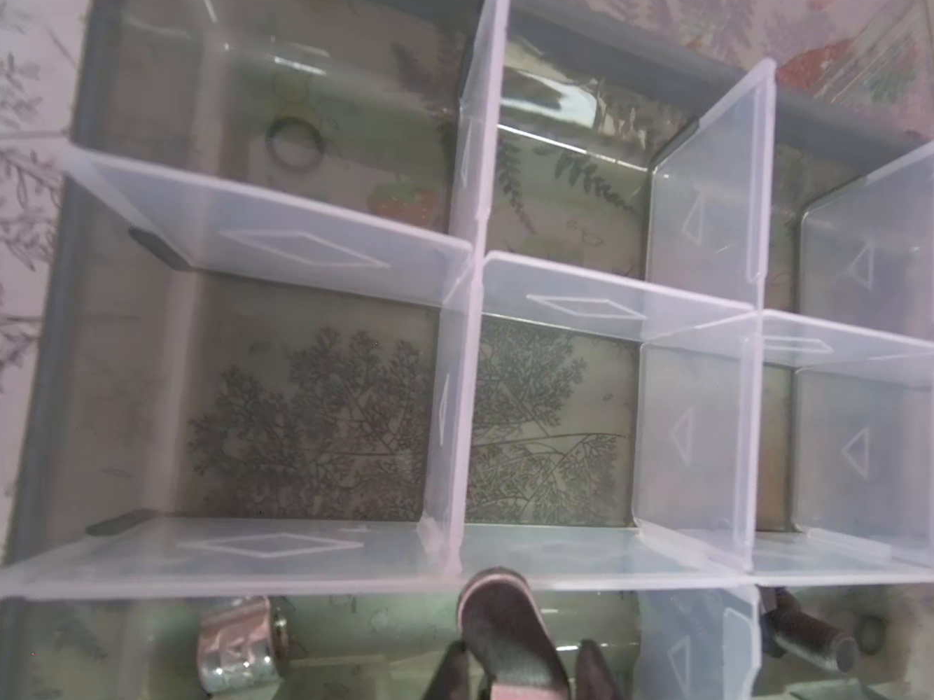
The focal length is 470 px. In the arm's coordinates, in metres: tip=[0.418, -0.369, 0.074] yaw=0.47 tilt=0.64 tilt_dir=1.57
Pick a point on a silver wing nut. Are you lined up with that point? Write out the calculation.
Silver wing nut: at (512, 683)
Going straight down, the gripper lands at: (530, 658)
Gap right in the picture ~ -0.007 m
Gap up in the picture ~ 0.000 m
Picture right, in the arm's axes = (cos(yaw), sin(yaw)) = (cos(0.47), sin(0.47)) = (0.892, 0.453)
Picture up, in the arm's axes = (-sin(yaw), cos(yaw)) = (-0.453, 0.892)
Move = gap right * picture right + gap up * picture up = -0.007 * (0.892, 0.453) + 0.000 * (-0.453, 0.892) = (-0.006, -0.003) m
Target = tip + move = (0.418, -0.369) + (-0.006, -0.003) = (0.412, -0.372) m
Distance to move = sqrt((-0.006)**2 + (-0.003)**2) = 0.007 m
Lined up (within 0.02 m)? 0.007 < 0.02, so yes
